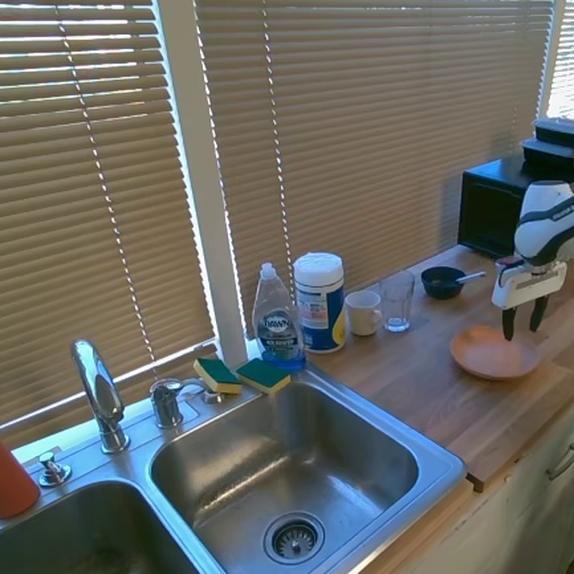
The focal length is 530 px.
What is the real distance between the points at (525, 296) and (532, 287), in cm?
2.4
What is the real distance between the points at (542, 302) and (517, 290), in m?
0.118
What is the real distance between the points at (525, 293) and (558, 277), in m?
0.106
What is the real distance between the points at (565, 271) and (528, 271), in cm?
12.3
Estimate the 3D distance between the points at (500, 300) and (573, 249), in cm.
18.5
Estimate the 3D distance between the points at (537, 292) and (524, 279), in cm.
6.7
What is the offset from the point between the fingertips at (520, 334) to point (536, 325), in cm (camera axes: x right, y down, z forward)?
3.9, -2.1, 0.8
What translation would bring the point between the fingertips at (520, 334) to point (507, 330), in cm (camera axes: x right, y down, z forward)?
-4.1, -1.0, -3.9
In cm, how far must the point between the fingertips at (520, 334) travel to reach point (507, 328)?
6.2
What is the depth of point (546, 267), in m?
1.080
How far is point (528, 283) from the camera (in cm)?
111.1
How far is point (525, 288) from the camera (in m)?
1.109
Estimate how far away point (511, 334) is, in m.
1.160
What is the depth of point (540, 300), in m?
1.180
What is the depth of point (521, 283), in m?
1.098
